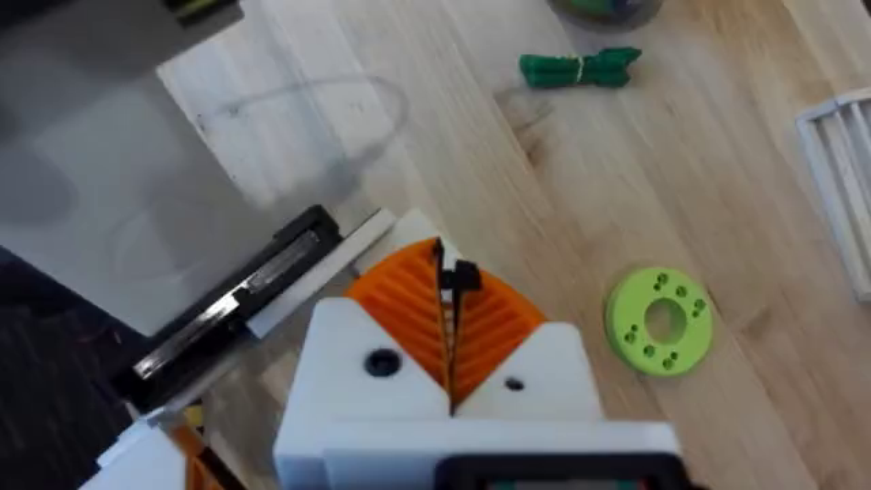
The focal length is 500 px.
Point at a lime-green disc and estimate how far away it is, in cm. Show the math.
Pixel: (658, 285)
Opposite edges: (606, 321), (712, 321)
Apparent size = 712 - 606 = 106 px
Physical size: about 9.1 cm
Depth = focal length * physical size / apparent size = 500 * 9.1 / 106 = 42.9 cm
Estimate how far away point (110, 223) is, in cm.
14.0
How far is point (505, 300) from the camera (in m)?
0.175
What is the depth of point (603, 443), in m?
0.105
